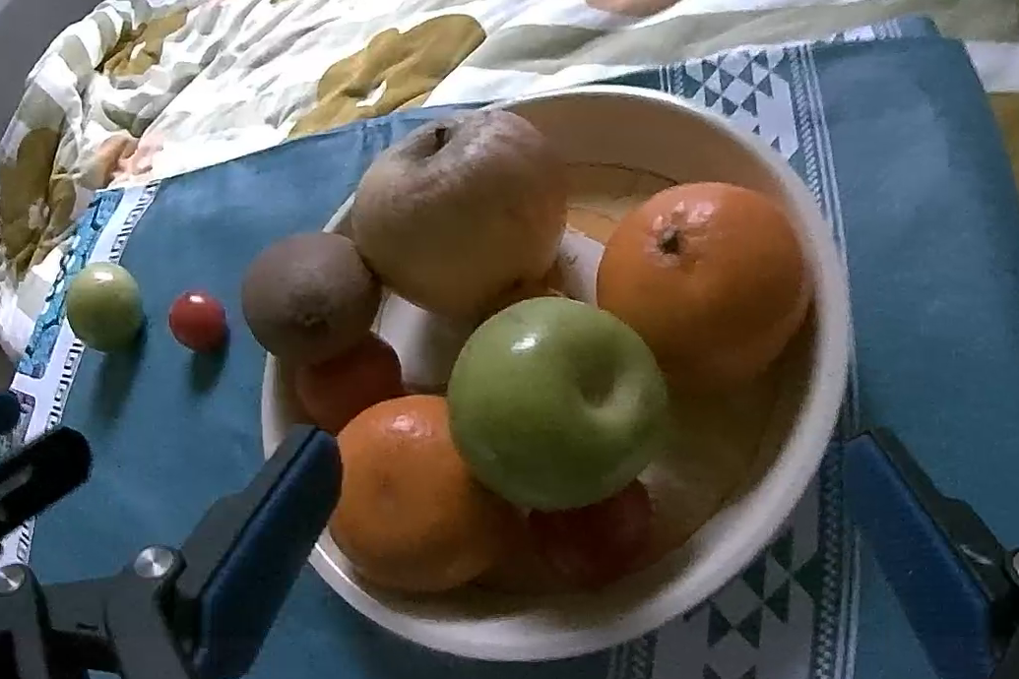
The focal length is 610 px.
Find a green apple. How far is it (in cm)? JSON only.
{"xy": [555, 388], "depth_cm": 12.7}
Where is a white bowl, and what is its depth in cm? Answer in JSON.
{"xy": [632, 134], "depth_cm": 22.8}
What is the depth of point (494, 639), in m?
0.133
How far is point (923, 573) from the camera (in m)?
0.073
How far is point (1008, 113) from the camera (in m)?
0.396
